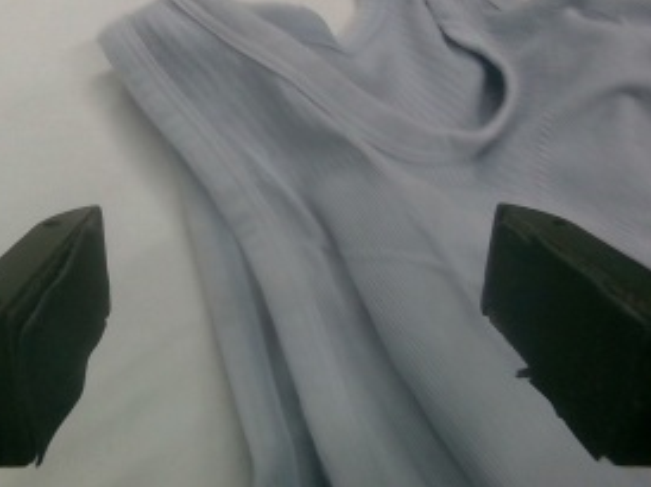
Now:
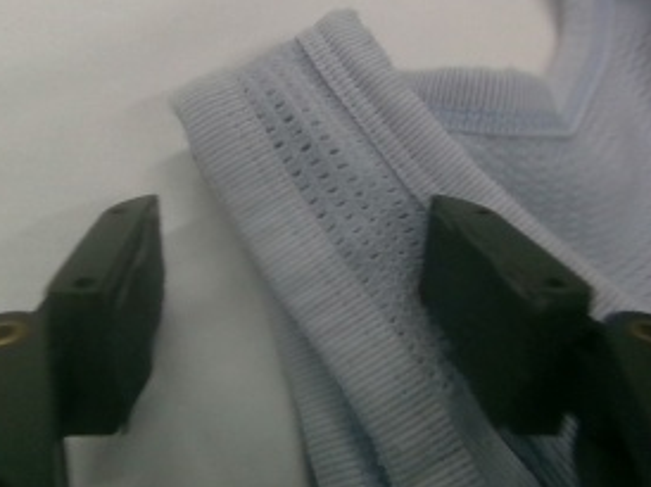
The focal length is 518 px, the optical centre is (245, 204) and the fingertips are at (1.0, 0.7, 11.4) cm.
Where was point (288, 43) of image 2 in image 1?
out of view
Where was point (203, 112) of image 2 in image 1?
[116, 44]
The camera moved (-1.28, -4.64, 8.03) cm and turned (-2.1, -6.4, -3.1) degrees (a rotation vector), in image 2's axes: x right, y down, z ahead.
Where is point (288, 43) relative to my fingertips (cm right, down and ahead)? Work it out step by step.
Match in image 1: out of view, so can't triangulate
Depth by eye: about 11.5 cm
Right of the camera = (x - centre x) * depth / focal length = (288 - 245) * 11.5 / 518 = 1.0 cm
Down from the camera = (y - centre y) * depth / focal length = (43 - 204) * 11.5 / 518 = -3.6 cm
From the fingertips = (right, down, depth) - fingertips = (1.0, -3.6, 11.5) - (1.0, 0.7, 11.4) = (0.0, -4.3, 0.1) cm
Between the fingers? no
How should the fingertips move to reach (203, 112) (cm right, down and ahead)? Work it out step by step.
Match in image 1: (116, 44)
Lens distortion: small
Without the rotation = (116, 44) rotated by (2.1, 6.4, 3.1) degrees = (184, 21)
Parallax in y = 21 - 112 = -91 px
Pixels from centre = 21 - 204 = -183 px
Depth = (focal length * move down - pixels from centre * move ahead) / parallax = (518 * (-4.64) - (-183) * 8.03) / (-91) = (-2403.52 - (-1469.49)) / (-91) = -934.03 / (-91) = 10.3 cm
Right of the camera = (x - centre x) * depth / focal length = (203 - 245) * 10.3 / 518 = -0.8 cm
Down from the camera = (y - centre y) * depth / focal length = (112 - 204) * 10.3 / 518 = -1.8 cm
From the fingertips = (right, down, depth) - fingertips = (-0.8, -1.8, 10.3) - (1.0, 0.7, 11.4) = (-1.8, -2.5, -1.1) cm
Between the fingers? no
